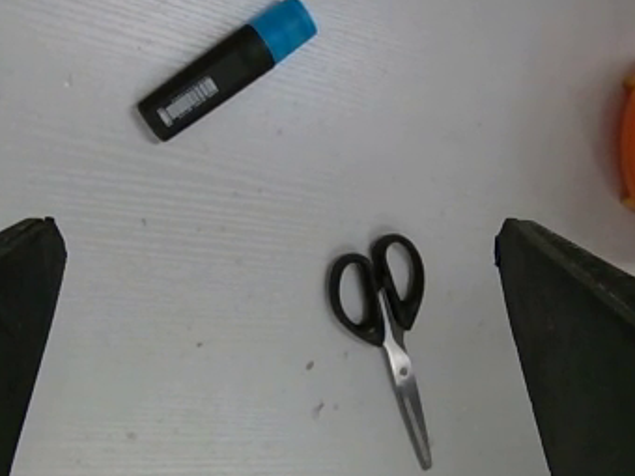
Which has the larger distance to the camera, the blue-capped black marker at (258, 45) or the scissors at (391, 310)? scissors
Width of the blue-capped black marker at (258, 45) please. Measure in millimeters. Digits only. 26
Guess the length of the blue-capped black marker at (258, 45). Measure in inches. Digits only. 4.1
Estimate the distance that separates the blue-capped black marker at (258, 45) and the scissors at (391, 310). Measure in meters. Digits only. 0.180
